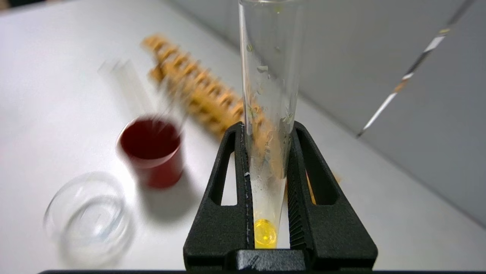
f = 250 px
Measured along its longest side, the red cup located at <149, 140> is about 10.9 cm.
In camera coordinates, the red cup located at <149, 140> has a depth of 35.8 cm.
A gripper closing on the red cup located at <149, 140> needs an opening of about 7.2 cm.
